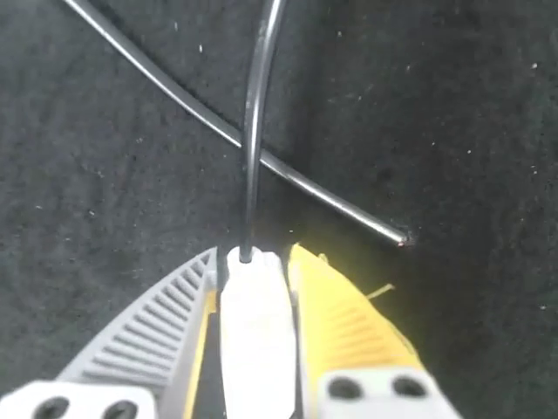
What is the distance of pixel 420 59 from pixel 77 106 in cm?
11.7

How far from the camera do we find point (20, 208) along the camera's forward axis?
132 mm

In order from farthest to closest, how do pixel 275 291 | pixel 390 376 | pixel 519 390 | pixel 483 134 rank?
pixel 519 390 > pixel 483 134 > pixel 275 291 > pixel 390 376

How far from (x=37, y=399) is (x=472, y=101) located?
15.4 cm

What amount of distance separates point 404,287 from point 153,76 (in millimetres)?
119

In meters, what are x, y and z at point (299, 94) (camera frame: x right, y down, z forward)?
(0.011, -0.037, 0.137)

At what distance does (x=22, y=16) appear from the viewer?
0.122m

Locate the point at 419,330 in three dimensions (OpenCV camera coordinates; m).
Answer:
(0.060, 0.050, 0.158)

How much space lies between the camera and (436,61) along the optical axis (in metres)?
0.140

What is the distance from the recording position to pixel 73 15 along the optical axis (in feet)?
0.407

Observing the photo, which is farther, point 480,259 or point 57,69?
point 480,259

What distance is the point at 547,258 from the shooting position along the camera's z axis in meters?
0.159

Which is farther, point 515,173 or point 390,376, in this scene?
point 515,173

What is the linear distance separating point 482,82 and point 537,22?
29 millimetres

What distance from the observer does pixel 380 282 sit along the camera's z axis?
0.152 metres

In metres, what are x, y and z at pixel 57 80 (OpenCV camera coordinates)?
(-0.067, -0.039, 0.127)

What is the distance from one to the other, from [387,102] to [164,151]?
0.262ft

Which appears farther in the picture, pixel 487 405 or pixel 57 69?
pixel 487 405

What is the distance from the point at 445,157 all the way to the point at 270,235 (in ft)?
0.232

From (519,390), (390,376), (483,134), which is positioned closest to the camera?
(390,376)

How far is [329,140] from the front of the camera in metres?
0.141

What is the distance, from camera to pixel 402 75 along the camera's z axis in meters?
0.140

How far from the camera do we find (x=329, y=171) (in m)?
0.143
